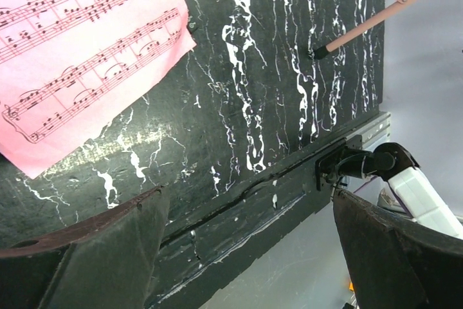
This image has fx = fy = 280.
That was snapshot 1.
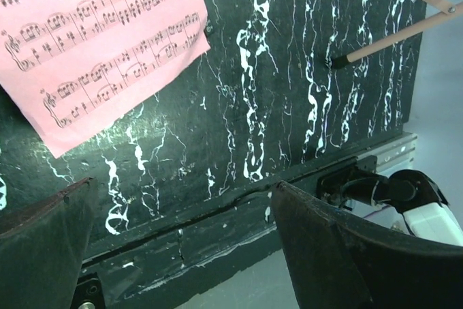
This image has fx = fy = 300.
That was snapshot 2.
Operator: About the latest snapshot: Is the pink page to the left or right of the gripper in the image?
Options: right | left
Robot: left
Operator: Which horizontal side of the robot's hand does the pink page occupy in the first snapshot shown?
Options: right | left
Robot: left
